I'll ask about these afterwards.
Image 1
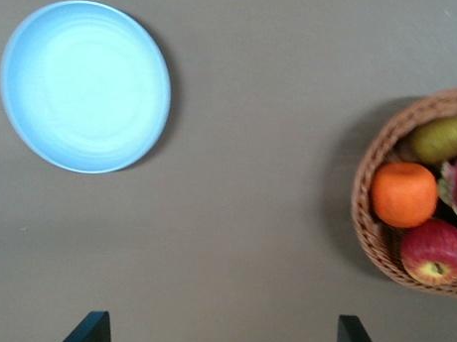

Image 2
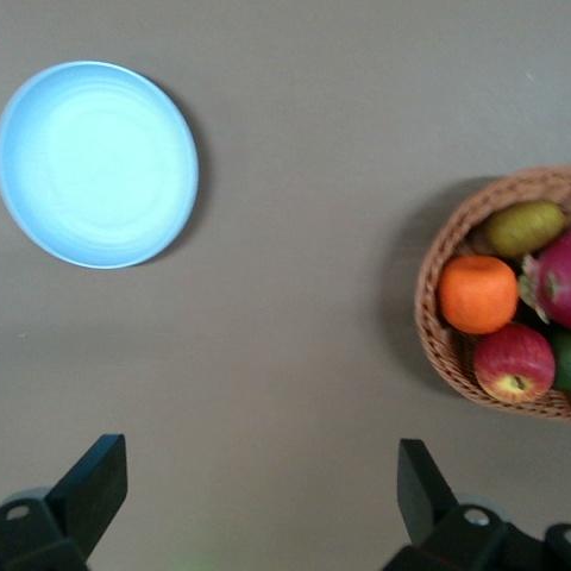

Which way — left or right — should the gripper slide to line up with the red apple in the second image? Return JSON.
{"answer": "right"}
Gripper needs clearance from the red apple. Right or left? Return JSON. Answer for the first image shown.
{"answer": "left"}
